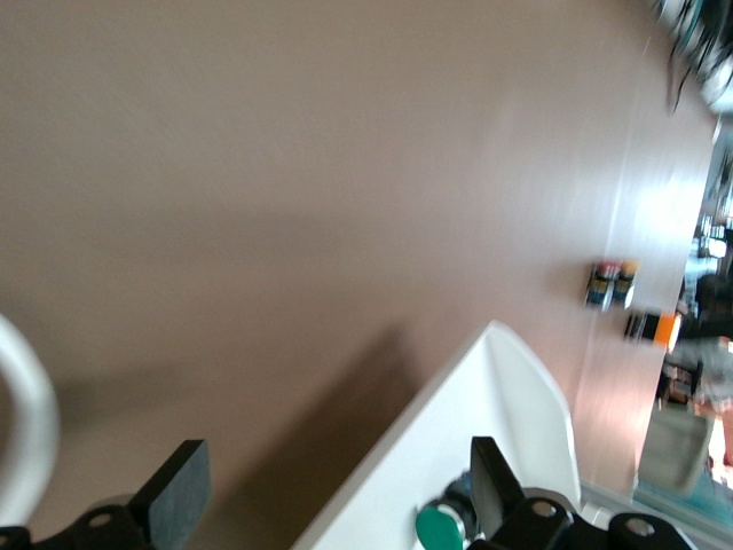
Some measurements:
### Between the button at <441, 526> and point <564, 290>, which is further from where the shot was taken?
Farther: point <564, 290>

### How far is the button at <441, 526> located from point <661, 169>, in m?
Estimated: 0.952 metres.

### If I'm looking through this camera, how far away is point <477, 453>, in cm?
Depth: 13.9 centimetres.

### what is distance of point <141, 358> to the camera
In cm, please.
Roughly 24.2 centimetres.

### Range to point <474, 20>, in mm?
Maybe 396 millimetres.

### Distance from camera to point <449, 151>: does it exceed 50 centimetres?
No.

